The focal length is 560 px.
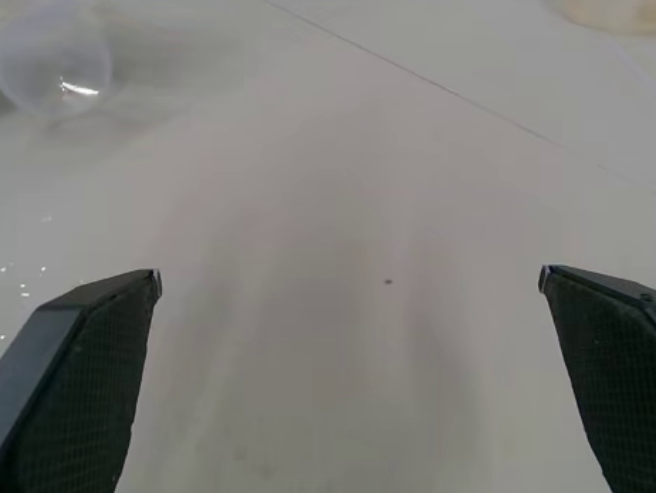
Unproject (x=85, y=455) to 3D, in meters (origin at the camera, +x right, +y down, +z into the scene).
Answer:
(-0.030, 0.026, 0.069)

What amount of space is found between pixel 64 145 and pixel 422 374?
25.1cm

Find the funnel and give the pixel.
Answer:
(50, 58)

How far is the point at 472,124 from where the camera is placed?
36.3cm

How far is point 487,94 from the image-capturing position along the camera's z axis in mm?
402

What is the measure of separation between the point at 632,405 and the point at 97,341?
0.238ft

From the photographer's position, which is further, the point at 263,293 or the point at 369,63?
the point at 369,63

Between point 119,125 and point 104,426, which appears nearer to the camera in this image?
point 104,426

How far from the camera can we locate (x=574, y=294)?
0.094 m

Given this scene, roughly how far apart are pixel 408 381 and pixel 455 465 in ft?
0.116

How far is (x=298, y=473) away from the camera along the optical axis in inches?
6.55

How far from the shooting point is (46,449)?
61mm

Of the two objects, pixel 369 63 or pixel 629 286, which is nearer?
pixel 629 286

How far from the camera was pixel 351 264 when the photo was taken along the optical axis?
245mm

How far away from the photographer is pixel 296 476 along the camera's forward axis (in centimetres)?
16.6

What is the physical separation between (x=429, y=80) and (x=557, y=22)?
0.752ft

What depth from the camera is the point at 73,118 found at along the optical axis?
35.0cm

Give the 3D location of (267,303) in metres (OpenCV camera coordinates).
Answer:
(-0.024, 0.023, 0.225)
